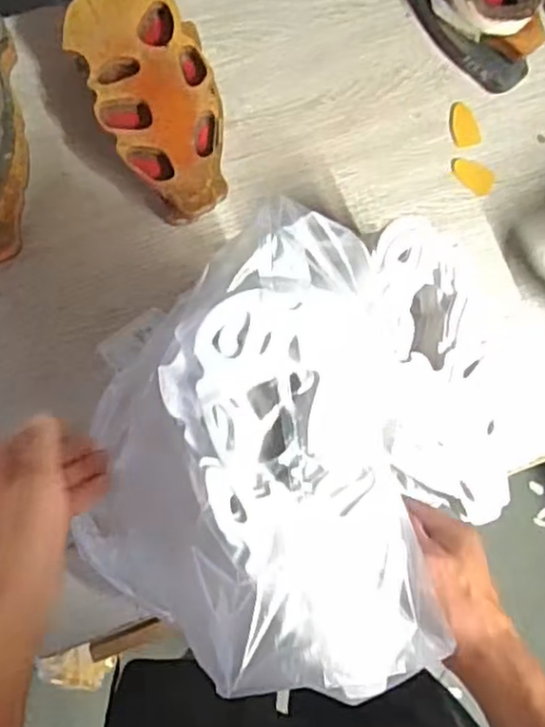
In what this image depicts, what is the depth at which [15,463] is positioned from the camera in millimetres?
443

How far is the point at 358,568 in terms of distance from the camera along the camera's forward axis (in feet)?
1.40

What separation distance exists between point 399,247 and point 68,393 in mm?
323

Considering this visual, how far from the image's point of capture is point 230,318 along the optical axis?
0.43 metres

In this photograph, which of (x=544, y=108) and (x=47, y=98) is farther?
(x=544, y=108)

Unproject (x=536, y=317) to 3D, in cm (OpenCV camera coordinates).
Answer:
(26.8, -4.7, 73.4)

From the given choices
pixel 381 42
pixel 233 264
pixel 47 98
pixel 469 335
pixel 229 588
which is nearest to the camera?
pixel 229 588

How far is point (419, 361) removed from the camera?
0.57m

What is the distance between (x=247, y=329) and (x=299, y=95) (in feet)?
1.19

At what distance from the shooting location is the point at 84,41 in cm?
58.8

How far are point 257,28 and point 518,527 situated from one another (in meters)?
1.22

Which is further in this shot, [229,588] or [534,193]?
[534,193]

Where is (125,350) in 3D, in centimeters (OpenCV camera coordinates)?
(-14.0, -1.3, 64.9)

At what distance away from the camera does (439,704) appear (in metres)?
0.63

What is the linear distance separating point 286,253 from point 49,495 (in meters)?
0.21

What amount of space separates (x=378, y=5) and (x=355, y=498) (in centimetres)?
54.7

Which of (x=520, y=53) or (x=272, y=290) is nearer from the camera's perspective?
(x=272, y=290)

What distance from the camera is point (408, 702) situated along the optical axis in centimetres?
62.2

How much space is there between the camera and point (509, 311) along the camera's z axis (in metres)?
0.72

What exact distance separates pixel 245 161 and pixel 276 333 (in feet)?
1.03

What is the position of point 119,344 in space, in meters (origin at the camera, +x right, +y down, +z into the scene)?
(-0.146, -0.018, 0.650)

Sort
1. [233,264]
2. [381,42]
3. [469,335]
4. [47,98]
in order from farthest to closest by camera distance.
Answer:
[381,42] → [47,98] → [469,335] → [233,264]

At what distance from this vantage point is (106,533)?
22.79 inches
